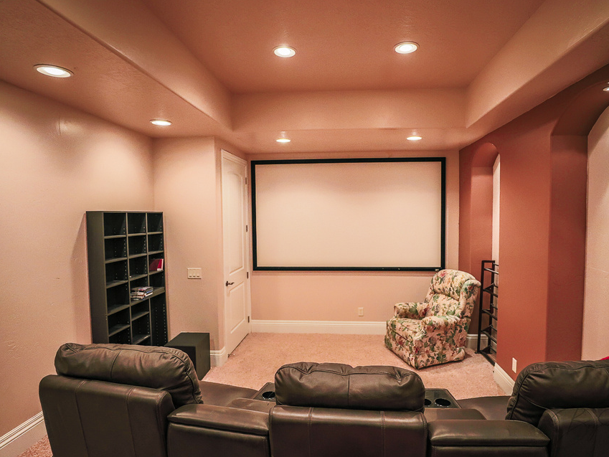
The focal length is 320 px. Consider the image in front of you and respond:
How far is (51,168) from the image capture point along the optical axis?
2481 millimetres

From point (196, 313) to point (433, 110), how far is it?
10.6 feet

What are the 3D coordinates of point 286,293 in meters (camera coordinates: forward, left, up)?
(4.57, 0.24, -0.91)

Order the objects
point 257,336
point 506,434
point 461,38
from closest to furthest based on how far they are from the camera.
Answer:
point 506,434, point 461,38, point 257,336

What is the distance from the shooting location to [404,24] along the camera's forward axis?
2000 mm

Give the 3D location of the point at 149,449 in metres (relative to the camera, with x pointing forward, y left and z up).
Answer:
(1.37, 0.63, -0.91)

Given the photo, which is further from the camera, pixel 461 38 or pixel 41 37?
pixel 461 38

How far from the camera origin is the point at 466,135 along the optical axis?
333 cm

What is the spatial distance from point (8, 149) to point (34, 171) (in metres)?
0.20

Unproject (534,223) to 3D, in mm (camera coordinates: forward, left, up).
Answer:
(2440, -1817, 40)

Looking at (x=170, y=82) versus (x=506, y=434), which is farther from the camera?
(x=170, y=82)

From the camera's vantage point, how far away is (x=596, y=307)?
2.14 meters

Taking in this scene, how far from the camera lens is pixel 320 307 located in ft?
14.8

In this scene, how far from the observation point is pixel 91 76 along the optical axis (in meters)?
2.01

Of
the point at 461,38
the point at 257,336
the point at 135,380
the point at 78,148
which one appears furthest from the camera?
the point at 257,336

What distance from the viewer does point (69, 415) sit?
147 centimetres

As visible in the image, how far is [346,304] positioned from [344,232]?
100 centimetres

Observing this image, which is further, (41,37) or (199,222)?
(199,222)

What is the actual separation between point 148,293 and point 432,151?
3.71m

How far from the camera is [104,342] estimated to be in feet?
9.44

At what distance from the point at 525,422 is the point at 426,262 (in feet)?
10.6

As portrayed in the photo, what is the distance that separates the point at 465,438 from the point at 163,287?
3285 millimetres

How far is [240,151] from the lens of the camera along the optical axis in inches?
167
